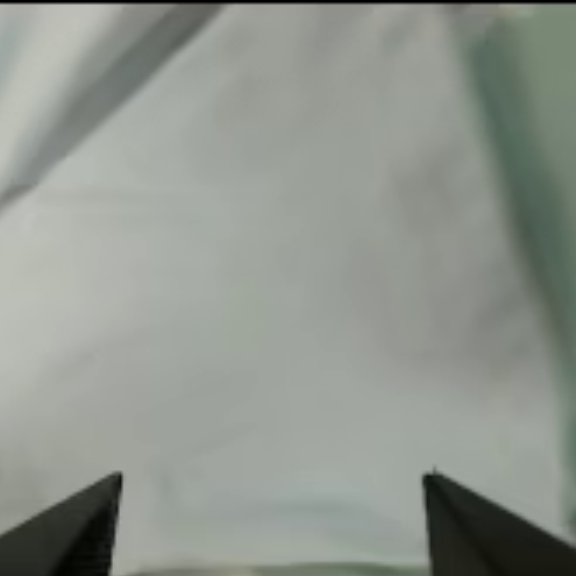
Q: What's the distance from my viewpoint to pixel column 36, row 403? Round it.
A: around 17 inches
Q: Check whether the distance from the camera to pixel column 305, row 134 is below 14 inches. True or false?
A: true
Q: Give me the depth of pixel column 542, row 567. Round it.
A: around 5 inches
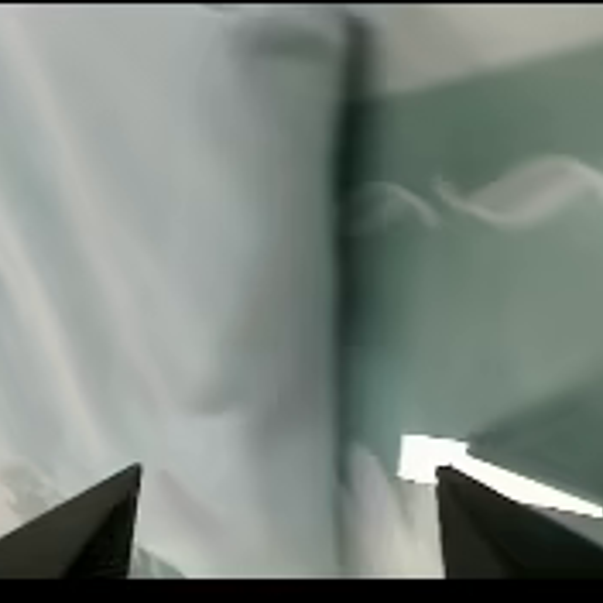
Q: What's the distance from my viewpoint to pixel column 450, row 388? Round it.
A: around 7 inches
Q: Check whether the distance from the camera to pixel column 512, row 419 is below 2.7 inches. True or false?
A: false
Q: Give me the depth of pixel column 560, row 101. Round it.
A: around 5 inches
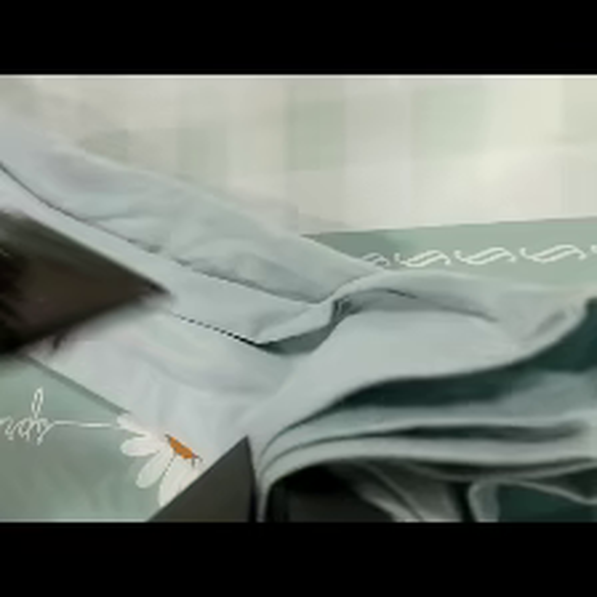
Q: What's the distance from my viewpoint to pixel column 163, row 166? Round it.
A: around 17 inches
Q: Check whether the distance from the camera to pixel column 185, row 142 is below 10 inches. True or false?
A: false
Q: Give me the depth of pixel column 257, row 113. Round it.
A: around 16 inches
